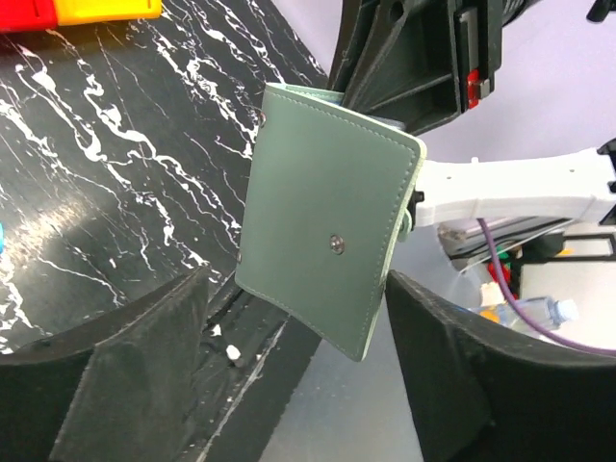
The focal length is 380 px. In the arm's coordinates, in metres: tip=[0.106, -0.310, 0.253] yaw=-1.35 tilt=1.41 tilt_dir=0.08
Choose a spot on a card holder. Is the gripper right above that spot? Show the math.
Card holder: pixel (334, 172)
Going straight down, the gripper lands at: (107, 354)
Gap right in the image ~ -0.006 m (measured parallel to the ground, though from here the point appears right of the landing spot)
Gap up in the image ~ 0.034 m
Image right, in the arm's axes = (cos(yaw), sin(yaw)) = (cos(-1.35), sin(-1.35)) = (0.219, -0.976)
Image up, in the arm's axes = (-sin(yaw), cos(yaw)) = (0.976, 0.219)
Move = gap right * image right + gap up * image up = -0.006 * (0.219, -0.976) + 0.034 * (0.976, 0.219) = (0.032, 0.013) m
Target = tip + move = (0.106, -0.310) + (0.032, 0.013) = (0.138, -0.297) m
Length of the move = sqrt(0.032**2 + 0.013**2) = 0.035 m
Lined up (within 0.02 m)? 0.035 >= 0.02, so no
